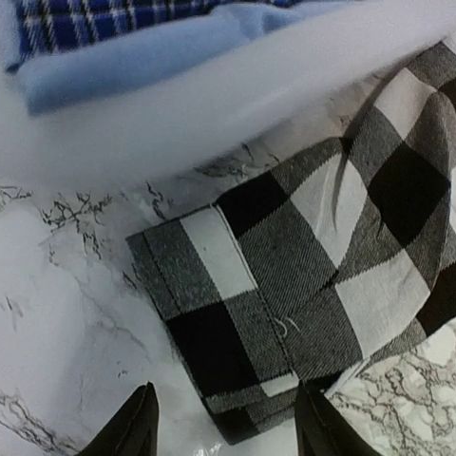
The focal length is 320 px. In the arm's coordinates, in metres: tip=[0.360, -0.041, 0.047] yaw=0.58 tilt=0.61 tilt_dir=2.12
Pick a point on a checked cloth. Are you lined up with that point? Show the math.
Checked cloth: at (324, 266)
Going straight down, the gripper lands at: (225, 374)
Error right in the image ≈ 0.043 m
Error up in the image ≈ 0.045 m
Image right, in the arm's axes = (cos(yaw), sin(yaw)) = (cos(0.58), sin(0.58)) = (0.836, 0.548)
Image up, in the arm's axes = (-sin(yaw), cos(yaw)) = (-0.548, 0.836)
Move = error right × image right + error up × image up = 0.043 × (0.836, 0.548) + 0.045 × (-0.548, 0.836) = (0.011, 0.061) m
New position = tip + move = (0.360, -0.041) + (0.011, 0.061) = (0.371, 0.020) m
Length of the move = √(0.011² + 0.061²) = 0.062 m
Lined up (within 0.02 m)? 0.062 ≥ 0.02, so no
